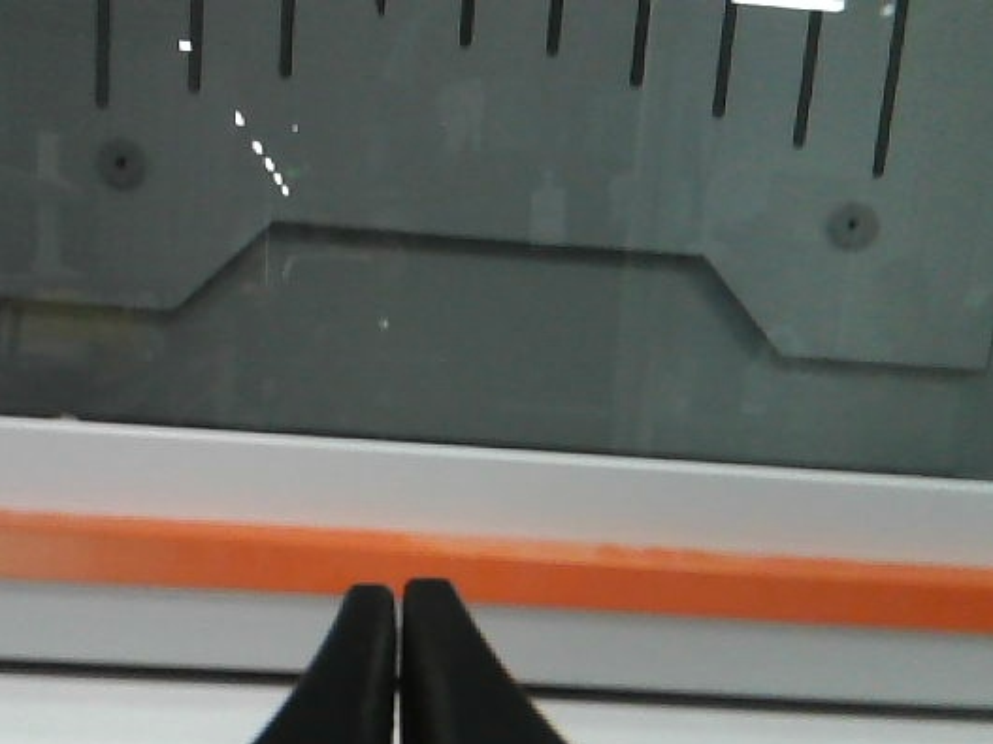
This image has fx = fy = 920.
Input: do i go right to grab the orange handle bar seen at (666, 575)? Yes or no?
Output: Yes.
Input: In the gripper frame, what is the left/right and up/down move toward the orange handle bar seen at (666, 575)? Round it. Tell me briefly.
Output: Shift 11 cm right and 13 cm down.
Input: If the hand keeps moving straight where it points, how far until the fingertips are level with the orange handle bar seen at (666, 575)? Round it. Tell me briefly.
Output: Around 23 cm forward.
